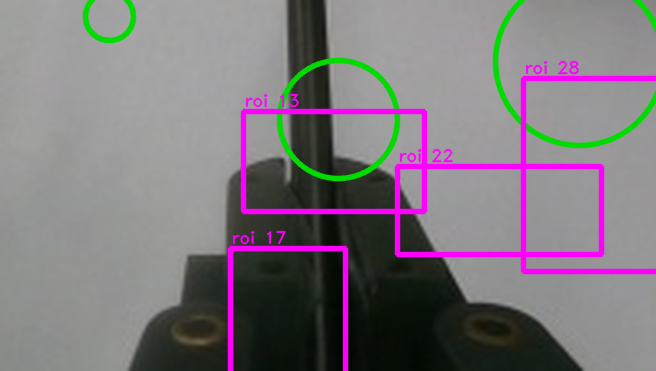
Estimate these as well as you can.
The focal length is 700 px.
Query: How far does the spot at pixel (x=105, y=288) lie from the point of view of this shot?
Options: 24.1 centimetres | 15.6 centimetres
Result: 15.6 centimetres
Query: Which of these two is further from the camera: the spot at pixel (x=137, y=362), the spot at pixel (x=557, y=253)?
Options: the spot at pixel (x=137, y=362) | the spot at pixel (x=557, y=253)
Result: the spot at pixel (x=557, y=253)
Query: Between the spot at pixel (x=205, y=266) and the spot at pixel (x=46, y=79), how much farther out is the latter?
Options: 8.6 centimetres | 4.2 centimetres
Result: 8.6 centimetres
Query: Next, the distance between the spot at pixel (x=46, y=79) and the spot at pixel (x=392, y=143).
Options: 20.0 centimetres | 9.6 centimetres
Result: 9.6 centimetres
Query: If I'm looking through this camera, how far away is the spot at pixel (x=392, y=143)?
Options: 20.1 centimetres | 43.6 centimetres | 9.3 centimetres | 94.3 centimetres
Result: 20.1 centimetres
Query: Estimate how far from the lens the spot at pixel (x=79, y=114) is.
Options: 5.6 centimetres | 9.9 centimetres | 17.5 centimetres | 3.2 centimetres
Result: 17.5 centimetres
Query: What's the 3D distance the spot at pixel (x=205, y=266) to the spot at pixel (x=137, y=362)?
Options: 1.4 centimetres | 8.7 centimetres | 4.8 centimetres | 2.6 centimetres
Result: 2.6 centimetres
